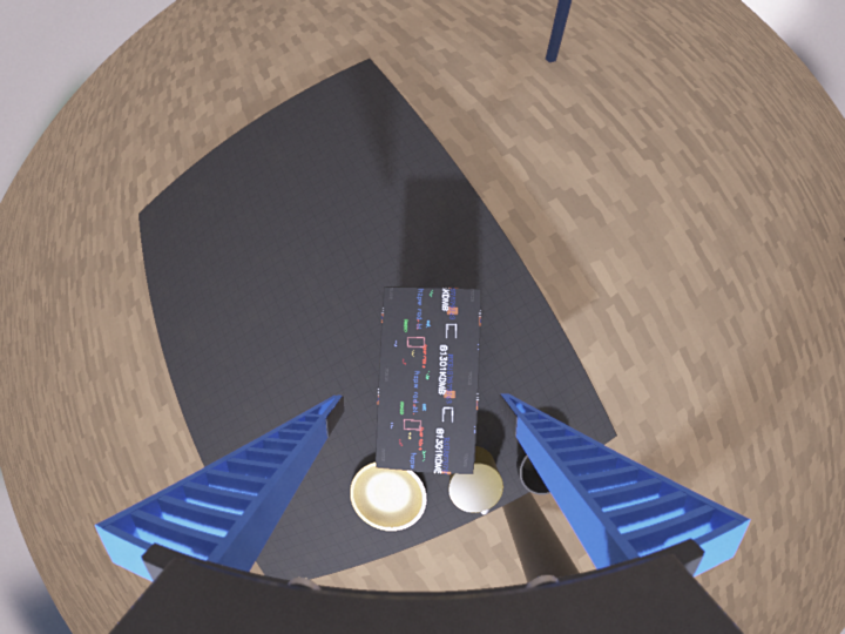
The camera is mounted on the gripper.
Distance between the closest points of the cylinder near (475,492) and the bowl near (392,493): 1.3 inches
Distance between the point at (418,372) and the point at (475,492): 6.3 inches
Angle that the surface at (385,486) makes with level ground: 0 degrees
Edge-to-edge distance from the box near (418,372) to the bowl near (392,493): 1.7 inches
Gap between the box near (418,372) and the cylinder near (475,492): 0.8 inches
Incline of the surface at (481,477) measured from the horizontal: 0 degrees
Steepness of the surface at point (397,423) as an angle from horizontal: 0 degrees
